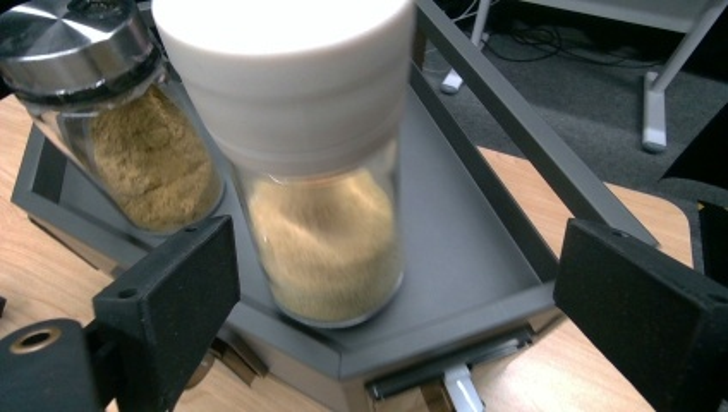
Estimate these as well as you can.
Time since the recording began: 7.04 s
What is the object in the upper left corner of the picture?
A glass jar with a shiny metal lid

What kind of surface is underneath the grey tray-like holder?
It is a light wood-coloured surface, like a table or desk top.

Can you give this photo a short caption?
Two seasoning jars between gripper jaws

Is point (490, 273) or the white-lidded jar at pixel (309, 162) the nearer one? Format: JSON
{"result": "white-lidded jar at pixel (309, 162)"}

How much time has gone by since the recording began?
7.04 seconds have gone by since the recording began.

